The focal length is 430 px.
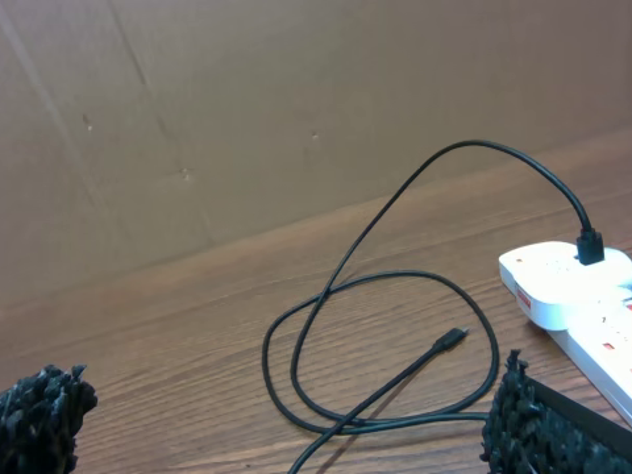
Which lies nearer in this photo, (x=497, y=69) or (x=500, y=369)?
(x=500, y=369)

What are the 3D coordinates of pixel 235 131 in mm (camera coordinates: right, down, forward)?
(-112, -146, 582)

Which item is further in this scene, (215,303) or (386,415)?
(215,303)

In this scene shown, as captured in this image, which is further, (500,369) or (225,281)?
(225,281)

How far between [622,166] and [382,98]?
29.0cm

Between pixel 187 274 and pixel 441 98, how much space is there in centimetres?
42.1

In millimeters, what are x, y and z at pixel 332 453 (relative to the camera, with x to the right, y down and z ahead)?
(11, 145, 287)

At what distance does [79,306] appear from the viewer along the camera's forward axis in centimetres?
60.5

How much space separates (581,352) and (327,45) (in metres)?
0.438

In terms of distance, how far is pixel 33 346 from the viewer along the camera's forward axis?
0.536m

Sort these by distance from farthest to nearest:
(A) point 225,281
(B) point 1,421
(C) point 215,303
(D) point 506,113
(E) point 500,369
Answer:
(D) point 506,113
(A) point 225,281
(C) point 215,303
(E) point 500,369
(B) point 1,421

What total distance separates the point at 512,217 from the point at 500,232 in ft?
0.106

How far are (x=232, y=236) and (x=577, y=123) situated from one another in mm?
510

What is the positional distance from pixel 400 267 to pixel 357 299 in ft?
0.207

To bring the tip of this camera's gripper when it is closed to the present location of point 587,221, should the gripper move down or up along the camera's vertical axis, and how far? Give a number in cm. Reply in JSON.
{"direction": "up", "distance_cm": 4.4}

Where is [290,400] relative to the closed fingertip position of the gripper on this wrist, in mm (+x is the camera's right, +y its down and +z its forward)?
(-15, 95, 242)

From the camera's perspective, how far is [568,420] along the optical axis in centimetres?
7.4

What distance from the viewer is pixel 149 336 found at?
1.566ft

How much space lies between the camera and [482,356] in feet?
1.065

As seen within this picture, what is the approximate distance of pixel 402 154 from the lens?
60.7cm

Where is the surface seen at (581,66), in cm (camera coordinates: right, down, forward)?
(34.2, -22.1, 56.9)

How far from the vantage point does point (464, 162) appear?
0.613 metres

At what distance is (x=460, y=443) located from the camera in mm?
270

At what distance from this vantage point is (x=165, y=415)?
36.0cm

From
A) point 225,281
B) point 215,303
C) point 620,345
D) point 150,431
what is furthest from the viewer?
point 225,281

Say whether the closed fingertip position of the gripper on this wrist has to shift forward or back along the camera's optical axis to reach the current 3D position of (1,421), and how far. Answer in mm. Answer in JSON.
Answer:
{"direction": "back", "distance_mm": 28}

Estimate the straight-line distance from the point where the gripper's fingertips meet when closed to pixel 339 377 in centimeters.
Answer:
26.3
